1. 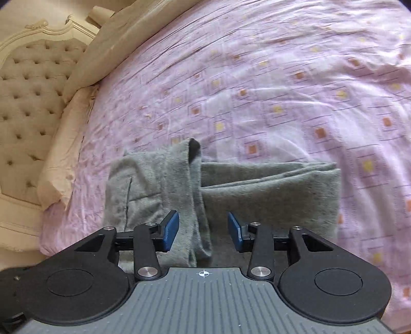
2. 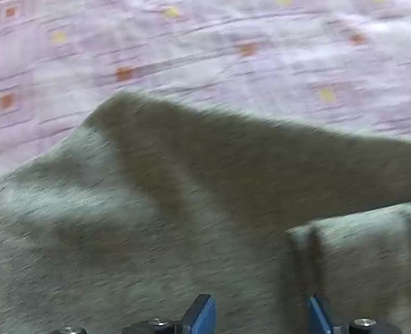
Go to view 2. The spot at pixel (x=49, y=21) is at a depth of 27 cm.
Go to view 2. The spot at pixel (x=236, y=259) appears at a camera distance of 20 cm.
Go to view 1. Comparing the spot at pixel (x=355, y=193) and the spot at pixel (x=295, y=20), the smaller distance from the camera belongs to the spot at pixel (x=355, y=193).
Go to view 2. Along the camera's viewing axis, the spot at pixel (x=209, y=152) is 21 cm out.
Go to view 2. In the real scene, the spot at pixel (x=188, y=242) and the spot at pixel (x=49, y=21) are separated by 20 cm, point to point.
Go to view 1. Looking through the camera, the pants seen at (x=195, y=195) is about 22 cm away.
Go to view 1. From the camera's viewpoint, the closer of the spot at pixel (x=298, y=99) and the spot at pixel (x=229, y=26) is the spot at pixel (x=298, y=99).
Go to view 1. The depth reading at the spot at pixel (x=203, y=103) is 28 cm.
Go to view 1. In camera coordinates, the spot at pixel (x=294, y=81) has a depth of 20 cm.
